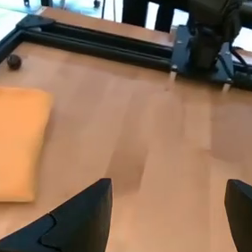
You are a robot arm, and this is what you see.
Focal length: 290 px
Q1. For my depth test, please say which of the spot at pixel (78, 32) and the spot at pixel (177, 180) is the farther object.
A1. The spot at pixel (78, 32)

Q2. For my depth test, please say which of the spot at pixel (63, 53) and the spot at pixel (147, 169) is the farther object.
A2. The spot at pixel (63, 53)

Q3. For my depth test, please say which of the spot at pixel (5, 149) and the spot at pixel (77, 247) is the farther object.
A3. The spot at pixel (5, 149)

